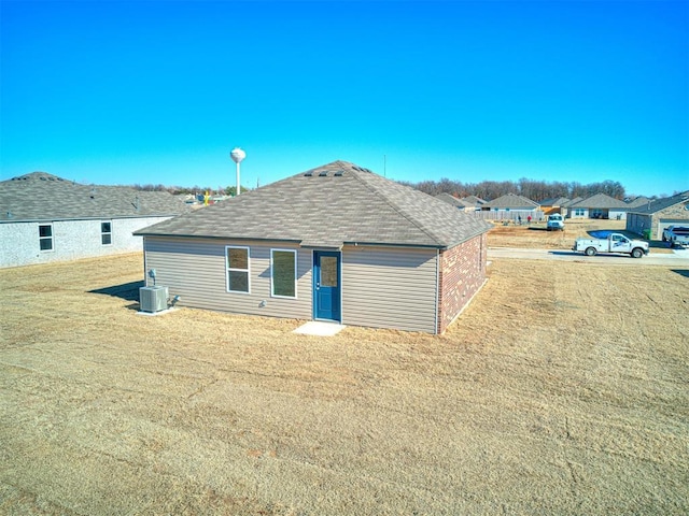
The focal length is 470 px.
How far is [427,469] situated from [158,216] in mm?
31564

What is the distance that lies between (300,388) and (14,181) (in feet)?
99.1

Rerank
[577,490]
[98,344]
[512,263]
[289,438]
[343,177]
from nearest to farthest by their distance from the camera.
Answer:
[577,490], [289,438], [98,344], [343,177], [512,263]

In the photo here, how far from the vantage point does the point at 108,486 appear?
5758mm

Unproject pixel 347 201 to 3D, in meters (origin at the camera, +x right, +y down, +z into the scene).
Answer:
(0.09, -1.80, 14.92)

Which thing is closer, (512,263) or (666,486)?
(666,486)

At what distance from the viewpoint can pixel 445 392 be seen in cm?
852

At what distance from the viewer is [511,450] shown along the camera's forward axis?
6.58 meters

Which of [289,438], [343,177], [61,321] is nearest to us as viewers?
[289,438]

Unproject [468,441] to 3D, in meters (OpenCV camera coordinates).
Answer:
(1.81, 2.67, 6.82)

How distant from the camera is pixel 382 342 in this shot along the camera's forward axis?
11.5 metres

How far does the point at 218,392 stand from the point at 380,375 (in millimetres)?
3128

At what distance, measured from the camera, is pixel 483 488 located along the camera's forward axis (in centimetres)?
572

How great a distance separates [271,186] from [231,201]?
151 centimetres

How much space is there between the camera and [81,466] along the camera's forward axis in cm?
620

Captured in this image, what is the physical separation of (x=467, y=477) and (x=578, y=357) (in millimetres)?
5954

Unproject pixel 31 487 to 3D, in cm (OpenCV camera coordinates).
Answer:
(-381, 280, 572)

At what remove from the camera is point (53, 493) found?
18.4 feet

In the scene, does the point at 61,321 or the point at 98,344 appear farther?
the point at 61,321

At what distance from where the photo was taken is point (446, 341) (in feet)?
38.0

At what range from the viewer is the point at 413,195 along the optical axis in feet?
61.7

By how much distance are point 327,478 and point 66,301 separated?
13.8m

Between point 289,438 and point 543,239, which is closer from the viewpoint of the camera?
point 289,438
